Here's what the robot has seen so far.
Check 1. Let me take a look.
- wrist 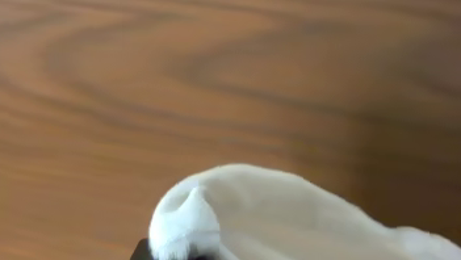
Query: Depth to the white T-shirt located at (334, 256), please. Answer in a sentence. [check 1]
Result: Its depth is about 20cm.
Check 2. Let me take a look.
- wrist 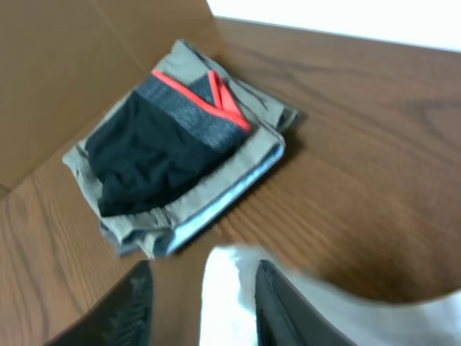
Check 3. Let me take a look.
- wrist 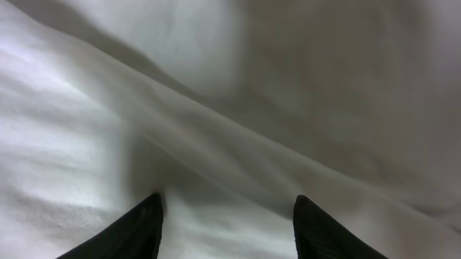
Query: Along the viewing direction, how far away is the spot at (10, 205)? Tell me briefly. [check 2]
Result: Around 58cm.
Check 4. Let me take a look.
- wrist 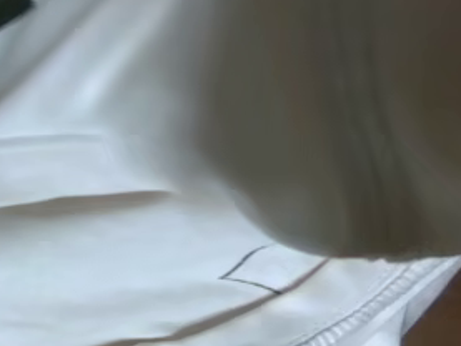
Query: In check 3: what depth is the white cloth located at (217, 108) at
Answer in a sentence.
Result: I'd say 10cm.
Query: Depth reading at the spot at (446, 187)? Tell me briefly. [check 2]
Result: Estimated at 30cm.
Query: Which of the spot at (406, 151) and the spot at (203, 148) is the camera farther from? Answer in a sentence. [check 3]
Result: The spot at (406, 151) is farther.
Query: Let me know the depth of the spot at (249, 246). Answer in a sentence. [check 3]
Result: I'd say 12cm.
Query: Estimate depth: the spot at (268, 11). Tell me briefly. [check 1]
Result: Roughly 28cm from the viewpoint.
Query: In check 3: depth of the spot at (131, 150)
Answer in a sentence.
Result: It's about 10cm away.
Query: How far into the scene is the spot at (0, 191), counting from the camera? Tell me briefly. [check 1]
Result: Approximately 27cm.
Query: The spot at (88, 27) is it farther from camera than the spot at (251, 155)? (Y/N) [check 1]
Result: Y
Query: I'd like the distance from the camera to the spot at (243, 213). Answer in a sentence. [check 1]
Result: The camera is 19cm from the spot at (243, 213).
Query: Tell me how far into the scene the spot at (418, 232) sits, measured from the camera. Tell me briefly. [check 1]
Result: About 22cm.
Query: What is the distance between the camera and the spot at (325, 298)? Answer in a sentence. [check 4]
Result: I'd say 17cm.
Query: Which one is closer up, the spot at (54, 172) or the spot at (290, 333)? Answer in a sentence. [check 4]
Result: That's the spot at (54, 172).
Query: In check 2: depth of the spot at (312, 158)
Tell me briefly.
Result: Somewhere near 37cm.
